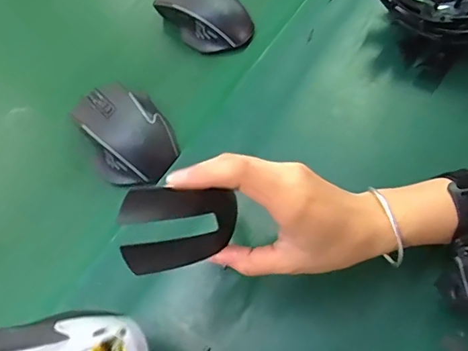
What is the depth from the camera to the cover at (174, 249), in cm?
31.0
